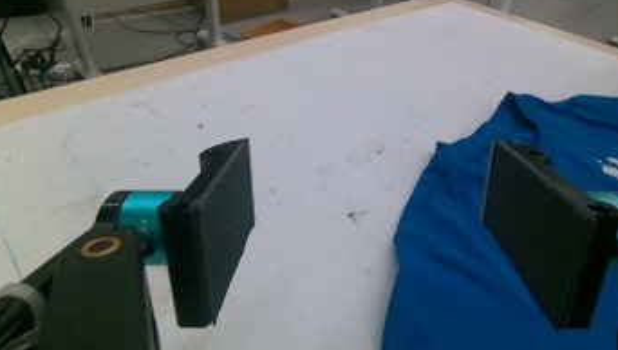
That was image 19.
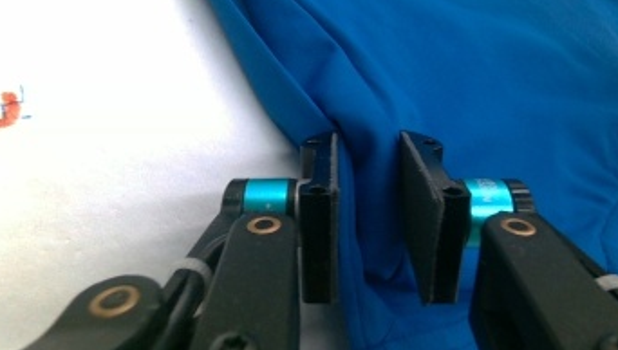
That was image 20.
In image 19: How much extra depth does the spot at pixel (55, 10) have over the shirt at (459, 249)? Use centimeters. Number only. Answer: 187.4
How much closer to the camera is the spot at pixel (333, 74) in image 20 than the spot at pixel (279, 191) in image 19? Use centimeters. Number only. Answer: 16.5
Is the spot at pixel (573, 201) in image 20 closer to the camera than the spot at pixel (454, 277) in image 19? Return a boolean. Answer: true
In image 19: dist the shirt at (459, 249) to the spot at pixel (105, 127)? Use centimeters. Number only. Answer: 28.7
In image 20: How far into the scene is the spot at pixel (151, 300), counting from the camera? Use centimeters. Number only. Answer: 5.7
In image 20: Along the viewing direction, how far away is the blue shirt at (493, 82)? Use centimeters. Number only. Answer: 17.2
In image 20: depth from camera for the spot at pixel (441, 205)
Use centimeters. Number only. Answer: 7.7
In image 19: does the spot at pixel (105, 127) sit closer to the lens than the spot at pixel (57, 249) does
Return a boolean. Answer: false
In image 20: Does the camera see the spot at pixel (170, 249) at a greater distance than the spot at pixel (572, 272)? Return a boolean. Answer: true
